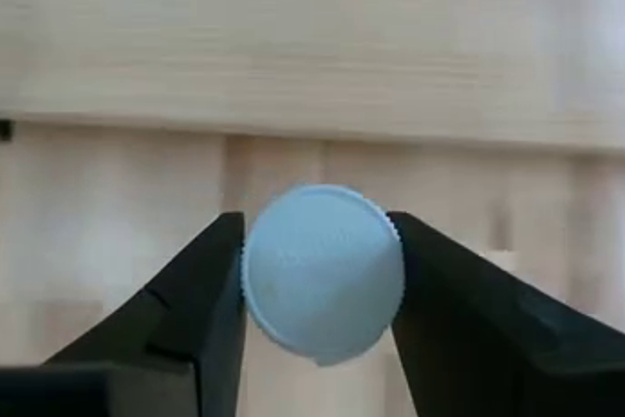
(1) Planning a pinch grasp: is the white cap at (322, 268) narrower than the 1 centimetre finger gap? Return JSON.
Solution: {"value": false}
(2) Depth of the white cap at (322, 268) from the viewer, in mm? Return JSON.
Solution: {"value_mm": 92}
